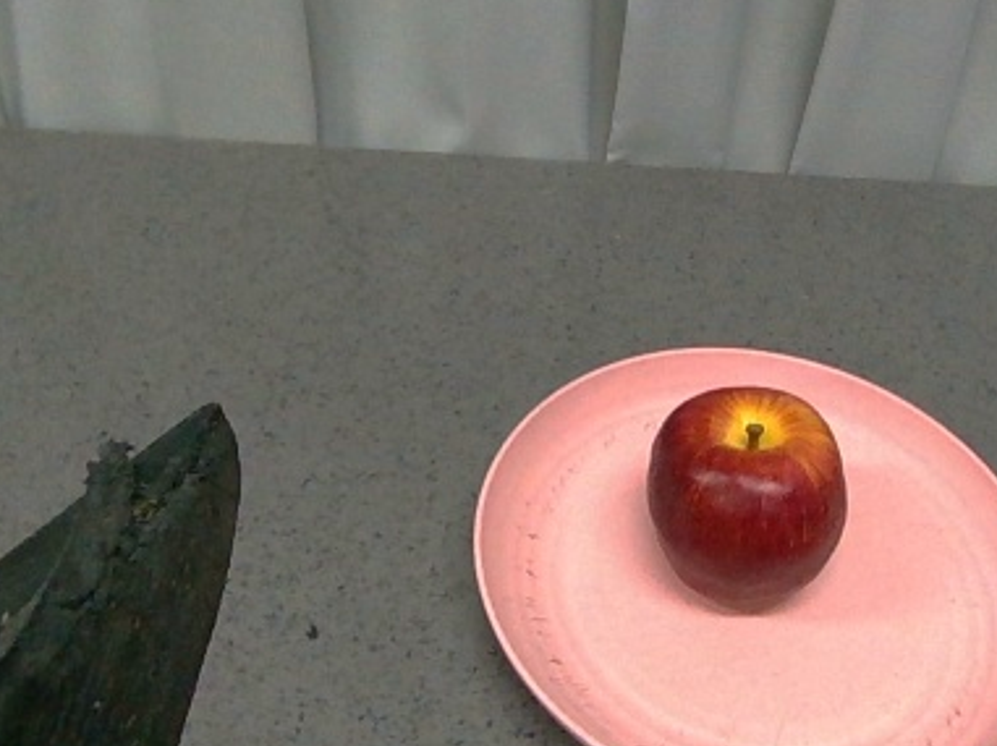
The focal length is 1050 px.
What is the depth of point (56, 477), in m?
0.461
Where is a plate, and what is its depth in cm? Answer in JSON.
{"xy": [849, 705], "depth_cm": 38.3}
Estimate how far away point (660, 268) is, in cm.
61.9
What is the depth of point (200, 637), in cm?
9.1
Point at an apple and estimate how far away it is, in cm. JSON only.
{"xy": [744, 456], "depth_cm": 38.6}
